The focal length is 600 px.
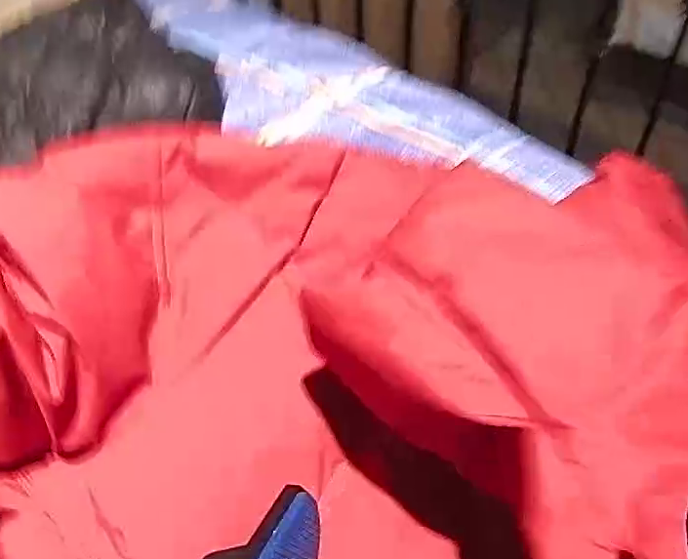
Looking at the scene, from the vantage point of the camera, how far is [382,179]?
334 mm

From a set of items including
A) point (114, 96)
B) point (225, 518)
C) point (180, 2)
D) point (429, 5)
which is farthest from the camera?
point (429, 5)

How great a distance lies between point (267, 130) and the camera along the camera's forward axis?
492 mm

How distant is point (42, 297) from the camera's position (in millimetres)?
265

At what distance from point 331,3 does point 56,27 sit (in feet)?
2.65

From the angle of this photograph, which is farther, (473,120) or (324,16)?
(324,16)

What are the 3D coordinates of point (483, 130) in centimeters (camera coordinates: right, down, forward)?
(10.8, -12.2, 46.9)

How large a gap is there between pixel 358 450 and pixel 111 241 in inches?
6.42

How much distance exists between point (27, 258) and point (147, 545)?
0.14 meters

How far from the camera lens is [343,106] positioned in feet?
1.65

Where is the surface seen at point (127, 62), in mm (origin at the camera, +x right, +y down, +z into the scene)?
(-167, -158, 406)

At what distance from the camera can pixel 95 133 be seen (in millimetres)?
394

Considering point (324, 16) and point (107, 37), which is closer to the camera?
point (107, 37)

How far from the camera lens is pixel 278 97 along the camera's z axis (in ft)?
1.71

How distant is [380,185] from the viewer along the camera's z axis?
1.089ft

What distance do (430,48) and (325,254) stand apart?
85.1 centimetres

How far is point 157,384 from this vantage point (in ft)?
0.94
